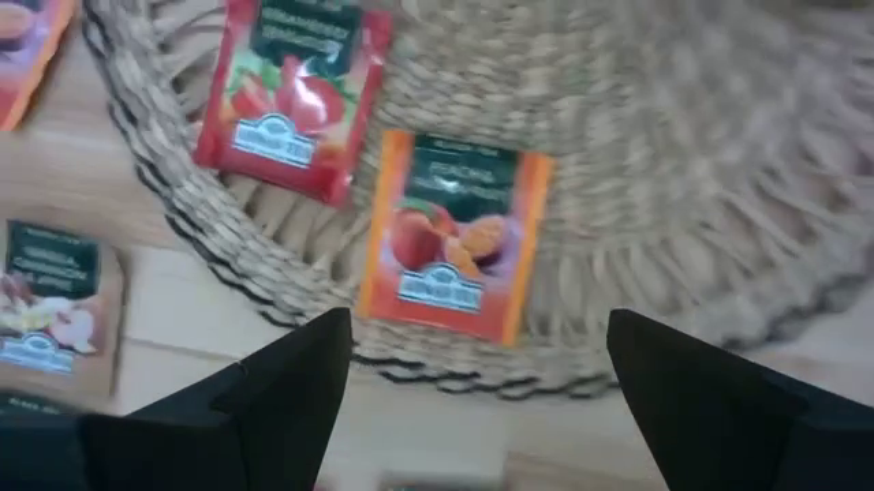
Does nudging the orange peach tea sachet at column 462, row 190 on its right side, as the camera sees it, move it closer or farther, relative to the red strawberry sachet at column 298, row 72? Format: JSON

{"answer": "closer"}

Measuring the gap starting at the red strawberry sachet at column 298, row 72 and ending at the gripper, which direction would the ruler point, from the camera's view, right or left? Format: JSON

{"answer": "right"}

